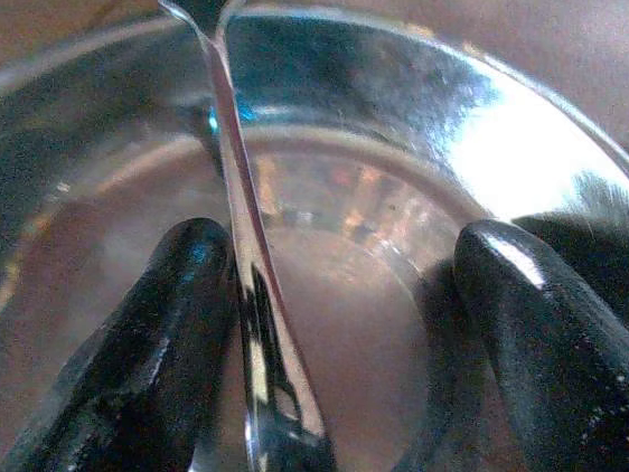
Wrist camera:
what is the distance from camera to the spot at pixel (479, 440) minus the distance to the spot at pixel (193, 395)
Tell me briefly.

Estimated 0.9 inches.

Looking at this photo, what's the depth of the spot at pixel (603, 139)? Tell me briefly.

4.3 inches or so.

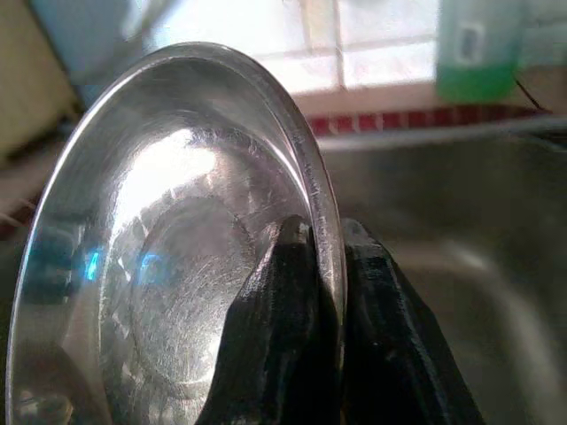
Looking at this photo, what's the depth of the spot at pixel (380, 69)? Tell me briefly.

13.8 inches or so.

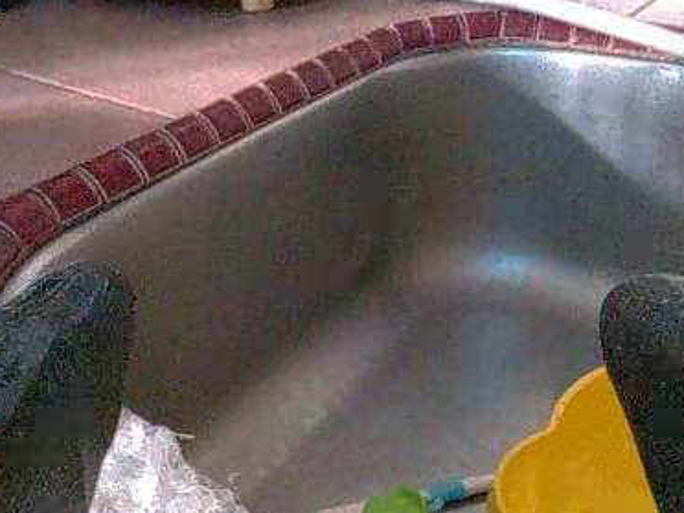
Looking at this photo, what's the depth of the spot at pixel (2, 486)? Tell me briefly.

2.4 inches or so.

